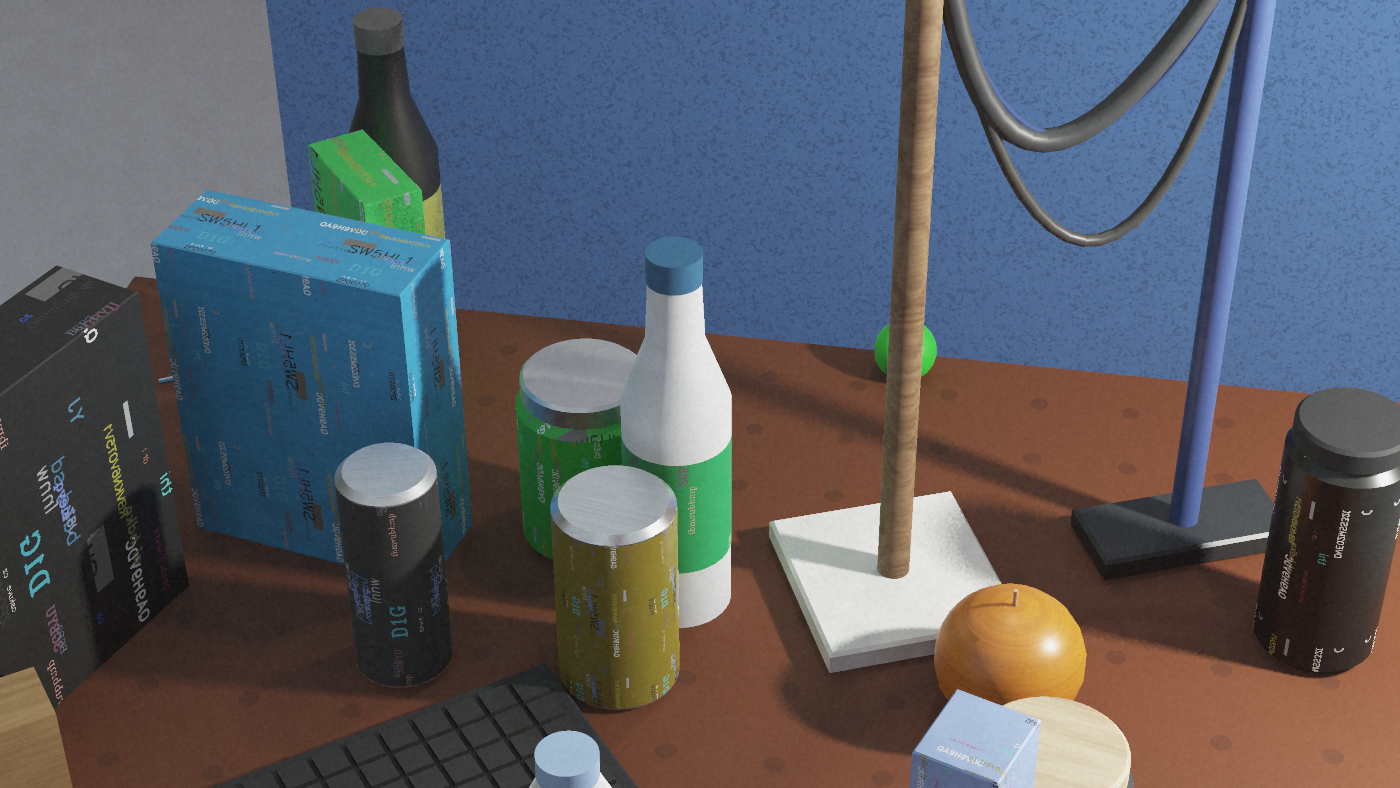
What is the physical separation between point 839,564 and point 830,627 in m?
0.054

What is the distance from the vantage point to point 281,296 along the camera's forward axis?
1.279 metres

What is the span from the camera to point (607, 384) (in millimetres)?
1329

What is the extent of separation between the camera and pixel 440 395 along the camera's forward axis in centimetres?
132.5

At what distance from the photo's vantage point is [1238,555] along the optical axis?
1380 millimetres

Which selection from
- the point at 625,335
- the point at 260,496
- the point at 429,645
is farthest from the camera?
the point at 625,335

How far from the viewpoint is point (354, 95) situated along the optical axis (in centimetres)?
190.2

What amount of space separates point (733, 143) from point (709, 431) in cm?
64.0

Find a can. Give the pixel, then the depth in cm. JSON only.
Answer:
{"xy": [616, 586], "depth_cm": 122.6}

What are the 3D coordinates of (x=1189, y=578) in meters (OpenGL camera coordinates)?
(0.282, -0.106, -1.368)

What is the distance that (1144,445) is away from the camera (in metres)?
1.471

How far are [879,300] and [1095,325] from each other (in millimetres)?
174

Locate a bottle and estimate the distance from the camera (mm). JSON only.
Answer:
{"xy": [683, 424], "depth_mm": 1254}

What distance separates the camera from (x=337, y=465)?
1.337m

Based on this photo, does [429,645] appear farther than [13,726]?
Yes

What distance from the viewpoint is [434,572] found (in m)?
1.260

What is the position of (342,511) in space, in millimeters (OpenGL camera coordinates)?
(-186, -61, -1234)

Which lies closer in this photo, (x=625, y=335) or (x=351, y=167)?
(x=351, y=167)

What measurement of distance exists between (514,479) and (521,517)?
3.7 centimetres
